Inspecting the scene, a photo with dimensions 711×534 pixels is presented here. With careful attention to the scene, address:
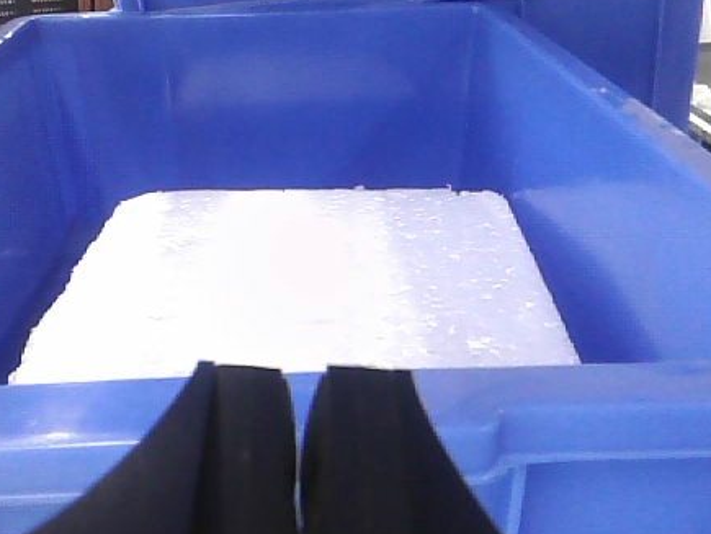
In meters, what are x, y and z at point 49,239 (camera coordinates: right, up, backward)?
(-0.205, 0.019, -0.528)

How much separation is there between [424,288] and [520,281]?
48mm

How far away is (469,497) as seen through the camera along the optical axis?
0.09 m

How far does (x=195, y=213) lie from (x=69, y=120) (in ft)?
0.68

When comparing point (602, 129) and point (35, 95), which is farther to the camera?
point (35, 95)

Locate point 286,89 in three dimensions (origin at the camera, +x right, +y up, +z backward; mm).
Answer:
(-51, 133, -595)

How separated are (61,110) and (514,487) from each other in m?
0.54

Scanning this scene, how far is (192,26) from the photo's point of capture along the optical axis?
1.897 ft

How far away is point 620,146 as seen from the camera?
346mm

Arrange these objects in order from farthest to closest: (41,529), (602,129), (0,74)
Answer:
(0,74) → (602,129) → (41,529)

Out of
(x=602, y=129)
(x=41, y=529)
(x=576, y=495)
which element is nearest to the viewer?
(x=41, y=529)

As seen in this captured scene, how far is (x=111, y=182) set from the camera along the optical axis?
2.073ft

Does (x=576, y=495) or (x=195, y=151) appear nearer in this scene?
(x=576, y=495)

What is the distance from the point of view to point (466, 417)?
171 millimetres

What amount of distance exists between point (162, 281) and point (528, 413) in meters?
0.27

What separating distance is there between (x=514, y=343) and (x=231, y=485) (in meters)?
0.28

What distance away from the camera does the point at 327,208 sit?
48.1cm

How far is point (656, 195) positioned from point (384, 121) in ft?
1.07

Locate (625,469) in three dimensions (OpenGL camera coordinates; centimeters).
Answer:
(6.3, -4.7, -20.0)

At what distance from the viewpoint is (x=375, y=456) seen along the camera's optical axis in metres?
0.10

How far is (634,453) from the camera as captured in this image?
0.18 metres

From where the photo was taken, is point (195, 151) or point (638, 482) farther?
point (195, 151)

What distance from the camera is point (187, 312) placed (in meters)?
0.38
